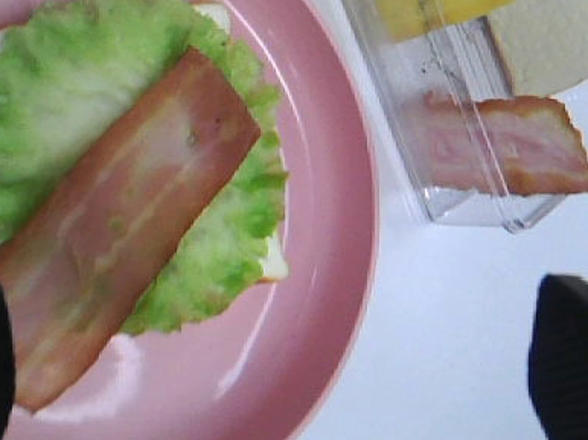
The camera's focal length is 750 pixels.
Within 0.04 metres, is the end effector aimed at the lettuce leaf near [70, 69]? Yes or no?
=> No
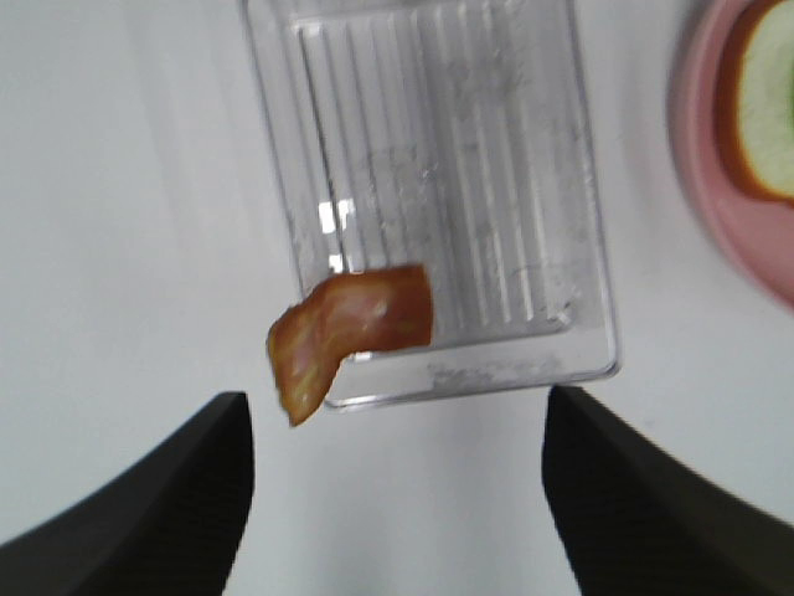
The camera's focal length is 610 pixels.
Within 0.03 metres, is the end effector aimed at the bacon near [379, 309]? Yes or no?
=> No
